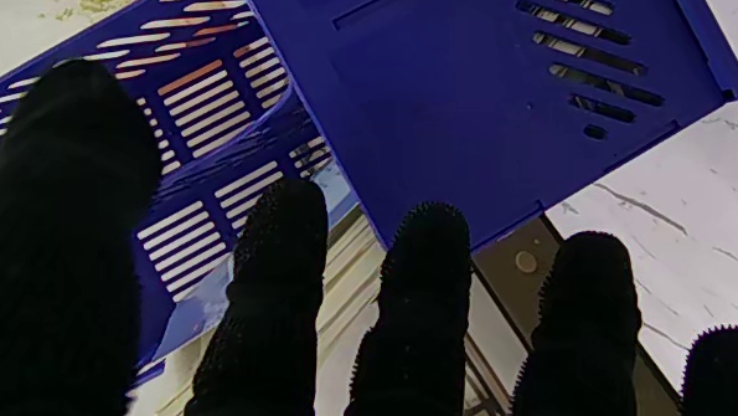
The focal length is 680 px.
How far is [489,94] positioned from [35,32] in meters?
0.67

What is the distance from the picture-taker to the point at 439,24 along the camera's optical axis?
0.20 metres

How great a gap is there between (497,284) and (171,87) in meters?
0.30

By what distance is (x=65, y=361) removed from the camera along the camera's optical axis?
63 mm

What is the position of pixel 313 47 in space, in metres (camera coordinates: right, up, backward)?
(-0.016, 0.047, -0.196)

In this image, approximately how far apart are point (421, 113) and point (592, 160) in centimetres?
5.5

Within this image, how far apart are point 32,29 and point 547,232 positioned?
0.57 metres

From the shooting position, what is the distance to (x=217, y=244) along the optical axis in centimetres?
45.1

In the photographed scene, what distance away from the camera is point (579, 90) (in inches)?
8.06

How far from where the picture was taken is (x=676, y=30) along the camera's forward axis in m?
0.21

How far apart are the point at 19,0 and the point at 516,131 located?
722 mm

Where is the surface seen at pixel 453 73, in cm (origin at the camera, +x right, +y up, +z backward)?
(2.5, 4.0, -20.0)

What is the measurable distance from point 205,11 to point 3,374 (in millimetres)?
338

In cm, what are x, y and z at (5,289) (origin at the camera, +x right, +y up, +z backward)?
(-3.3, -0.7, -6.4)

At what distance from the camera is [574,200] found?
371 millimetres

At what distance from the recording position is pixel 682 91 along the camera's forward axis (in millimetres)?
210

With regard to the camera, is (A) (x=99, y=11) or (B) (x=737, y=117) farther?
(A) (x=99, y=11)

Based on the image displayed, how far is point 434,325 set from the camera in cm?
12.1

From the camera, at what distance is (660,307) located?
1.127 ft
